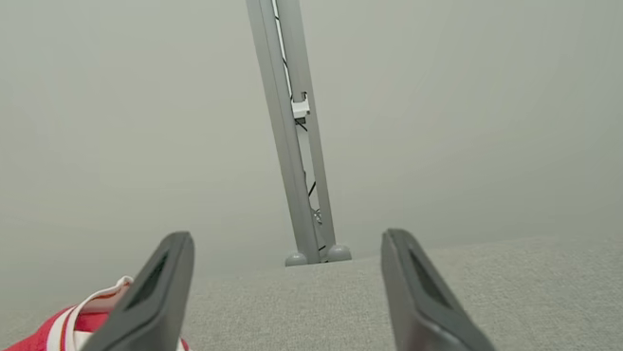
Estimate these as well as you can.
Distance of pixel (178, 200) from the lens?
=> Approximately 0.742 m
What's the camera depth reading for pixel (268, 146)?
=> Approximately 0.712 m
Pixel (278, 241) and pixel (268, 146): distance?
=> Approximately 0.161 m
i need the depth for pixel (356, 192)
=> Approximately 0.747 m
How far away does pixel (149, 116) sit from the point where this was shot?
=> Approximately 0.697 m
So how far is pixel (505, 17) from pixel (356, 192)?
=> Approximately 0.326 m
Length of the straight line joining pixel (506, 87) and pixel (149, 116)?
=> Approximately 0.526 m
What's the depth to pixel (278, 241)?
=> Approximately 0.765 m
